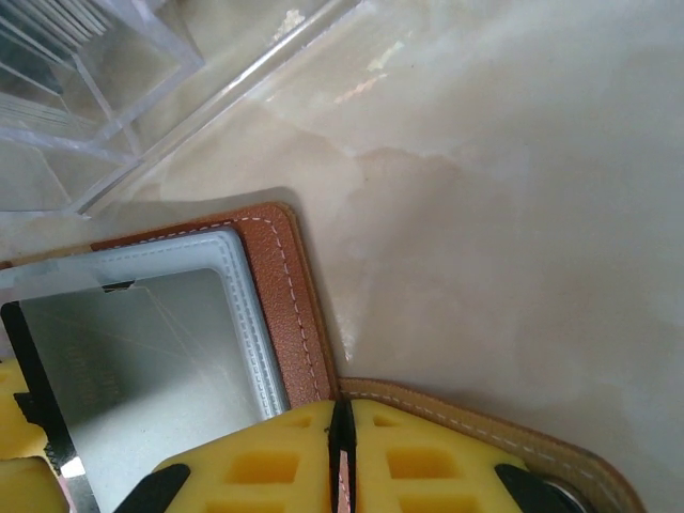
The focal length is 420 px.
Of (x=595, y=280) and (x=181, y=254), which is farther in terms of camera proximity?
(x=181, y=254)

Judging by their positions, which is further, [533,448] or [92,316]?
[92,316]

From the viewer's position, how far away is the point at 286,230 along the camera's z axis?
85mm

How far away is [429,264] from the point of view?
3.07 inches

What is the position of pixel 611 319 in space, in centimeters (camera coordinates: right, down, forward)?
(4.4, 0.9, 6.8)

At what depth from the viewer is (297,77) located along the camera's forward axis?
7.8 centimetres

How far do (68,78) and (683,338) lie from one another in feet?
0.45

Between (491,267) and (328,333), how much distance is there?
37mm

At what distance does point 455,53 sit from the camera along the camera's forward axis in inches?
2.62

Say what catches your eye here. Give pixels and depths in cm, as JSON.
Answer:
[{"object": "shiny card", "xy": [140, 352], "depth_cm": 10.5}]

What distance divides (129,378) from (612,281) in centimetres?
11.1

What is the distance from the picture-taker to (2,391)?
10.6 cm

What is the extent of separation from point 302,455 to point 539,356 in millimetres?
44

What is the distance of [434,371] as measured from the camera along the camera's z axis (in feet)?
0.27

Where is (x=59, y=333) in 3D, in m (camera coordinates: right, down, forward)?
(-0.076, 0.020, 0.112)

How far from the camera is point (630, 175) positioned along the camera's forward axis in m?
0.06

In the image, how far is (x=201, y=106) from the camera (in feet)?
0.29

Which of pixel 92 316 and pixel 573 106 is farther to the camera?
pixel 92 316
